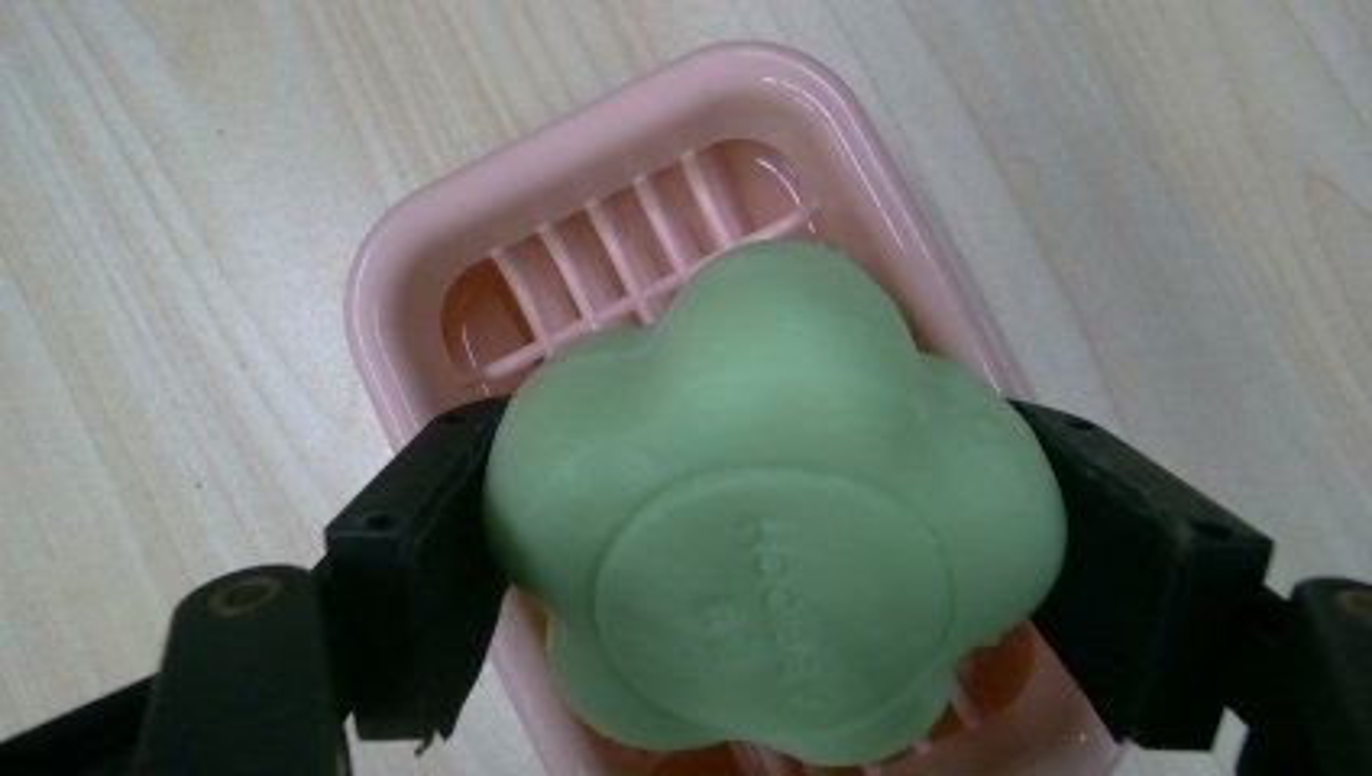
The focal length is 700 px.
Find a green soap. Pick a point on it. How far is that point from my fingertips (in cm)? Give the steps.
Where the fingertips would meet: pixel (740, 441), depth ≈ 11.2 cm
Green soap: pixel (778, 528), depth ≈ 6.3 cm
Ahead = object depth − fingertip depth = 6.3 − 11.2 = -4.9 cm
Right of the fingertips ≈ 0.0 cm
Down from the fingertips ≈ 0.4 cm
Total distance = √(ahead² + right² + down²) = √((-4.9)² + 0.0² + 0.4²) = 4.9 cm
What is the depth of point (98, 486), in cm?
13.9
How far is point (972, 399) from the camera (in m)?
0.072
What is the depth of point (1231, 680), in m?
0.067
